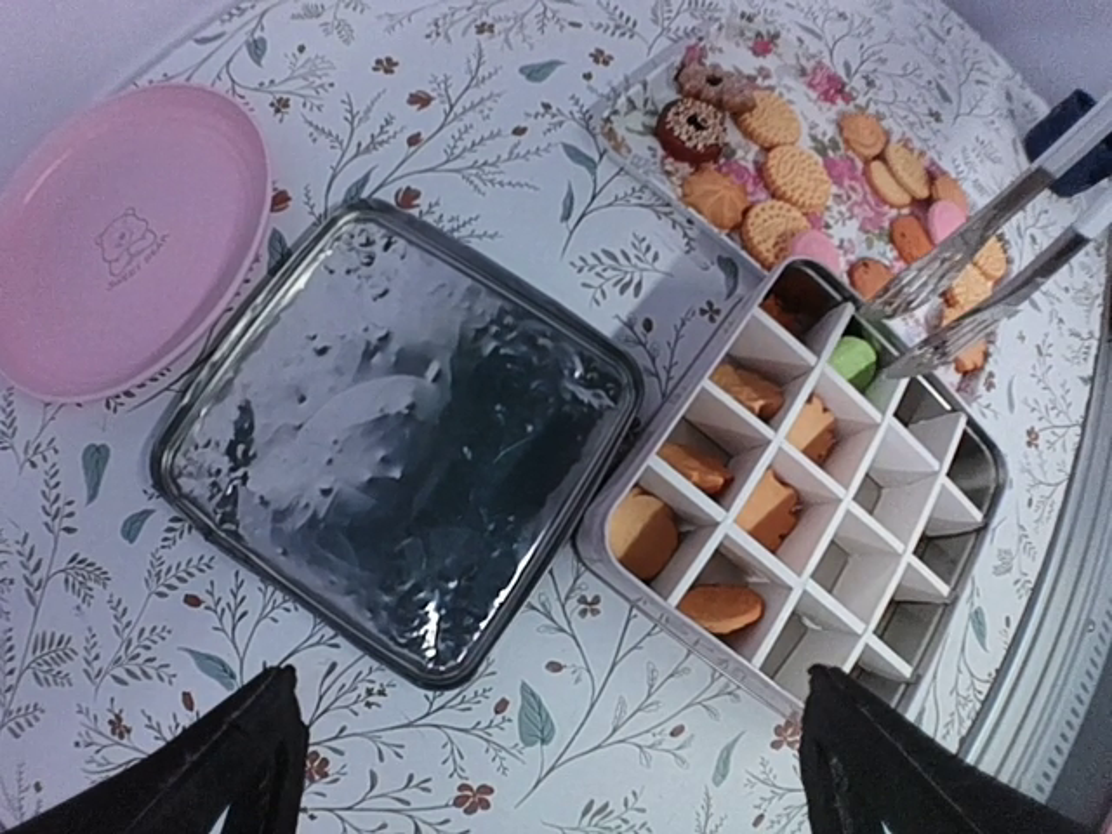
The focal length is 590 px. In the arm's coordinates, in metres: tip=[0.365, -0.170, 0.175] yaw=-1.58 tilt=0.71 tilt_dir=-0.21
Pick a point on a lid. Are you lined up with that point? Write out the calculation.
Lid: pixel (390, 445)
Going straight down, the gripper lands at: (491, 614)
Offset right in the picture ≈ -0.049 m
Offset up in the picture ≈ 0.077 m
Picture right, in the arm's axes = (cos(yaw), sin(yaw)) = (cos(-1.58), sin(-1.58)) = (-0.009, -1.000)
Picture up, in the arm's axes = (-sin(yaw), cos(yaw)) = (1.000, -0.009)
Move = offset right × picture right + offset up × picture up = -0.049 × (-0.009, -1.000) + 0.077 × (1.000, -0.009) = (0.077, 0.048) m
Goal = tip + move = (0.365, -0.170) + (0.077, 0.048) = (0.442, -0.122) m
Length of the move = √(0.077² + 0.048²) = 0.091 m
Lined up (within 0.02 m)? 0.091 ≥ 0.02, so no
